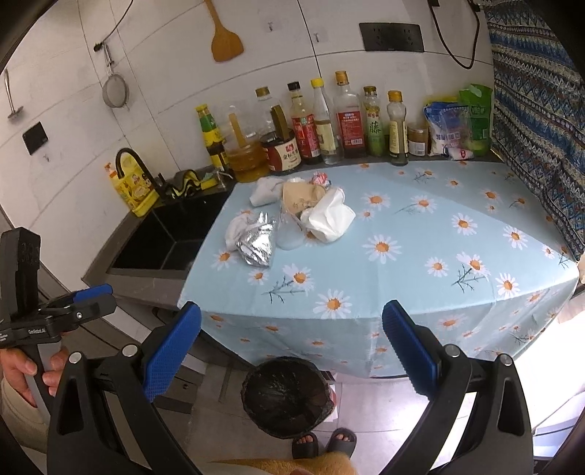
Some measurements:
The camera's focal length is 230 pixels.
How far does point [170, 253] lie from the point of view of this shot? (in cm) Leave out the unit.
84.0
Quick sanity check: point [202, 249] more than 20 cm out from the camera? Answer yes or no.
yes
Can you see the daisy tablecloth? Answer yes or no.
yes
